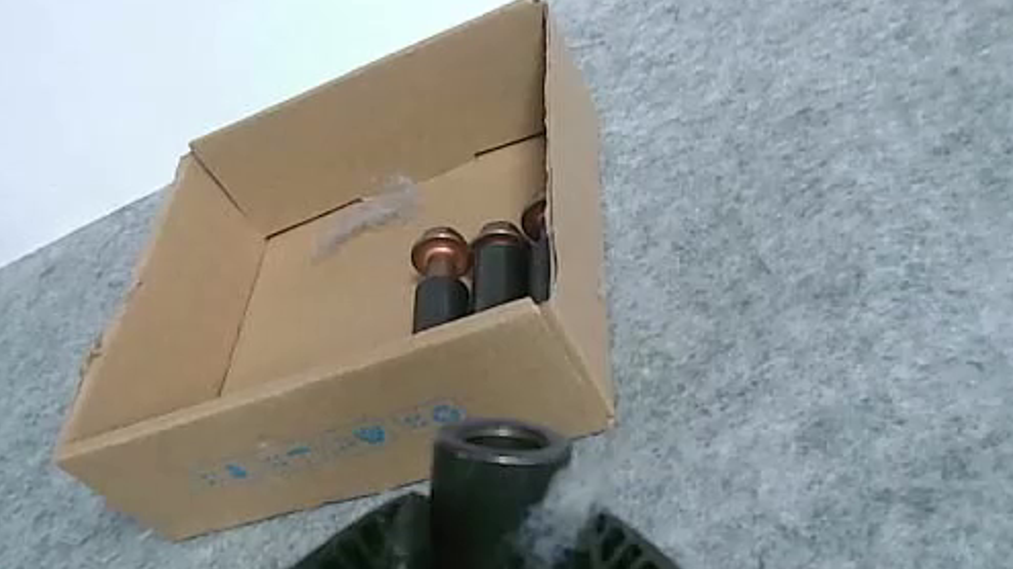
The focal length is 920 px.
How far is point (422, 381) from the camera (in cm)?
22.7
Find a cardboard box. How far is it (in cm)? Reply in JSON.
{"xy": [334, 439], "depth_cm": 24.2}
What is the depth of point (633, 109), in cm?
32.6
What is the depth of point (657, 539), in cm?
20.9
